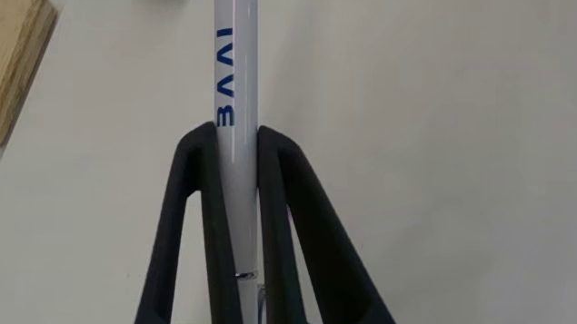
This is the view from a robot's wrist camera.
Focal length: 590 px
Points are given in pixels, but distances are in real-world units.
[INFO] direct distance the spot at pixel (233, 164)–the spot at pixel (520, 118): 13.9 cm.
[INFO] sensor-to-spot at pixel (520, 118) distance: 22.2 cm.
[INFO] the pen at (235, 1) z-depth: 12.4 cm.
[INFO] larger camera distance the spot at pixel (151, 83) or the spot at pixel (236, 103): The spot at pixel (151, 83).
[INFO] farthest of the spot at pixel (55, 164) and the spot at pixel (233, 164): The spot at pixel (55, 164).
[INFO] measured depth of the spot at pixel (451, 308): 20.8 cm.
[INFO] point-to-point distance the spot at pixel (151, 83)–the pen at (235, 1): 10.8 cm.
